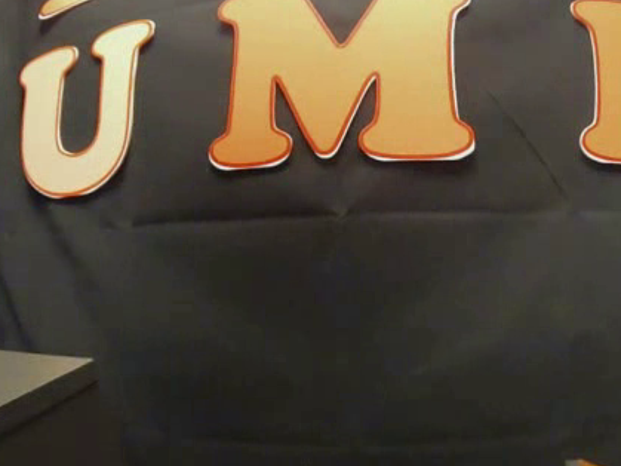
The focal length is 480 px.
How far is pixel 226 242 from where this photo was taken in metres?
0.711

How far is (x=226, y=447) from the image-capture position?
2.412 ft

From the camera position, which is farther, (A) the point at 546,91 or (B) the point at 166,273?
(B) the point at 166,273

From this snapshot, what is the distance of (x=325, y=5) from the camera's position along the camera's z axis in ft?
2.180

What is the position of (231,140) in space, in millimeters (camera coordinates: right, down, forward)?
(-122, -157, 696)

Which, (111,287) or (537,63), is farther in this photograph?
(111,287)

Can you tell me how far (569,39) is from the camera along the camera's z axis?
0.597m

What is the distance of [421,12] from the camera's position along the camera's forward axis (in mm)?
634

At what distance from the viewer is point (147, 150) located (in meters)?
0.728

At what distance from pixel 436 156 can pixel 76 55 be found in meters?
0.702

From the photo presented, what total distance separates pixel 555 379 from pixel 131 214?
28.93 inches

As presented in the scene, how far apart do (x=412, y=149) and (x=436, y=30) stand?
0.214 metres

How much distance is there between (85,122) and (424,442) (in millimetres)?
840

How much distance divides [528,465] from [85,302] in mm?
826

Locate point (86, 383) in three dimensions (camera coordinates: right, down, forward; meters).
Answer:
(-0.148, 0.099, 0.261)

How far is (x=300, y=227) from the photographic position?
68.9 centimetres

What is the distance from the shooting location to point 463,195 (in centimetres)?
64.4

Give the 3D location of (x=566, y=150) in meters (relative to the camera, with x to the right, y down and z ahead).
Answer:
(0.360, -0.146, 0.610)

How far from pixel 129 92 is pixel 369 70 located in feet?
1.308

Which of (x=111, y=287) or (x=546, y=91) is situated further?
(x=111, y=287)

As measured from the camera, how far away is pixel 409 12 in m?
0.637
